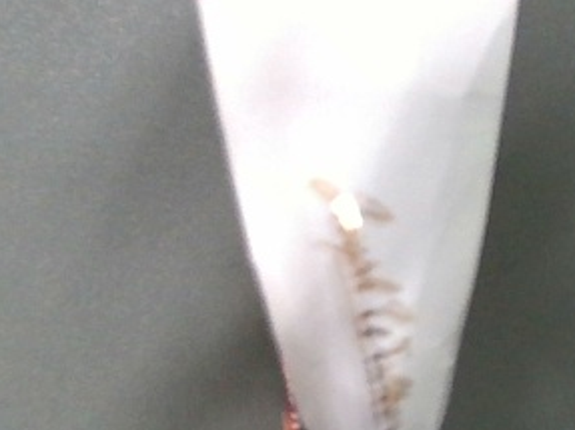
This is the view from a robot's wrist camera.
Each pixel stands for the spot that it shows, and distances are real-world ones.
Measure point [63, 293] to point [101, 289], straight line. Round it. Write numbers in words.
one centimetre
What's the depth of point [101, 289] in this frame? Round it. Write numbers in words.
twenty-one centimetres
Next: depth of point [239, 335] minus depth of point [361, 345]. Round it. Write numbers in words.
ten centimetres
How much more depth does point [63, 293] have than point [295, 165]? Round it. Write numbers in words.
ten centimetres
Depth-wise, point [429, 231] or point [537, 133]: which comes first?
point [429, 231]
